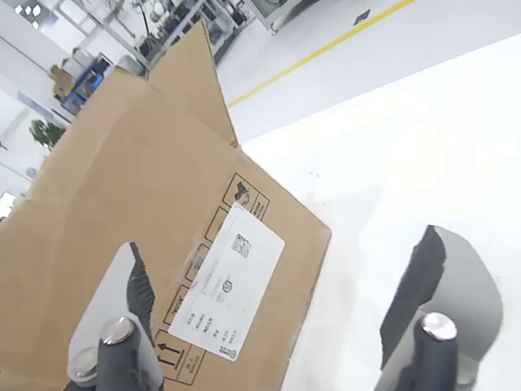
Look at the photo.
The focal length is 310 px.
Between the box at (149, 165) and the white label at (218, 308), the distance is 13 centimetres.
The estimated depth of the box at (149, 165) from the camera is 24 centimetres.
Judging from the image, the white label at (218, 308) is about 13 centimetres long.
